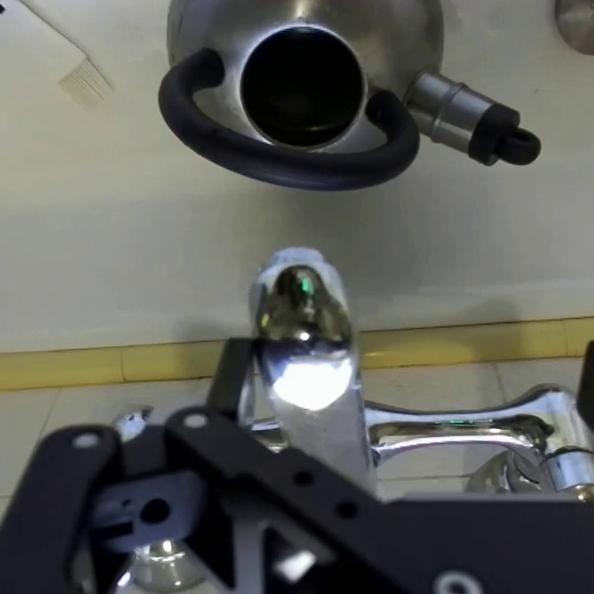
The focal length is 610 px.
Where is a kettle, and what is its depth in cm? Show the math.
Position in the image: (304, 89)
Edge pixels: (158, 95), (483, 95)
Size in the image = 483 - 158 = 325 px
True size ~ 19.0 cm
Depth = focal length * true size / size in the image = 610 * 19.0 / 325 = 35.7 cm
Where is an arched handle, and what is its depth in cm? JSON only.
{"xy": [282, 166], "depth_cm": 28.0}
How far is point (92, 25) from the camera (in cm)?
45.5
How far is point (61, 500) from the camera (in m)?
0.092
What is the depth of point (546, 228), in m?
0.476
